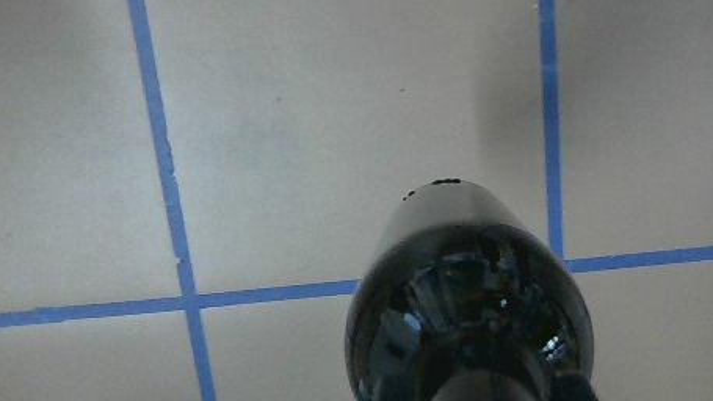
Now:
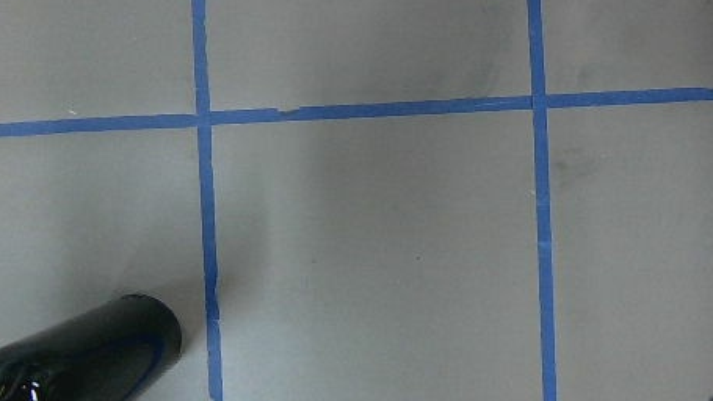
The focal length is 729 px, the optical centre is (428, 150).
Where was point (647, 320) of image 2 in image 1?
[663, 147]
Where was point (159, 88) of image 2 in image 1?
out of view
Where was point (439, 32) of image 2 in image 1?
out of view
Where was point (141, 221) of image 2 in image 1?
[63, 61]
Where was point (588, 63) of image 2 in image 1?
out of view
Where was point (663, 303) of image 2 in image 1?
[681, 127]
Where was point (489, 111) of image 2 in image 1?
out of view
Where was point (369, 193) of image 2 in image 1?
[338, 15]
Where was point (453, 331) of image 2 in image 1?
[445, 170]
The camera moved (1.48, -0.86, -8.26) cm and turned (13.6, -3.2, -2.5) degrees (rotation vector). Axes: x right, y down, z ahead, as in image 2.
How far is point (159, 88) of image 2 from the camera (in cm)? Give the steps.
Match in image 1: out of view, so can't triangulate
Depth ≈ 53.6 cm
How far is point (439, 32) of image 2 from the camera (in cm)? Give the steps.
Match in image 1: out of view, so can't triangulate
Depth ≈ 53.1 cm
